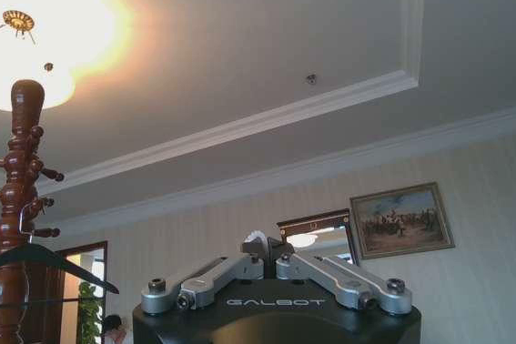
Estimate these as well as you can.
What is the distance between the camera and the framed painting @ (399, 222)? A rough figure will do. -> approximately 3.3 m
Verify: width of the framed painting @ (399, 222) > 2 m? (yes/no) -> no
